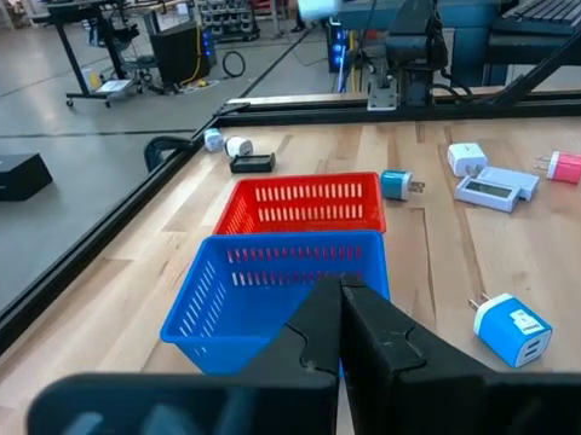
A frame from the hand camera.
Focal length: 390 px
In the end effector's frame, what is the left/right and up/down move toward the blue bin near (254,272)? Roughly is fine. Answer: It's 0.05 meters to the left and 0.11 meters down.
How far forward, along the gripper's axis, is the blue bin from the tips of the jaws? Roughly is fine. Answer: 0.22 meters.
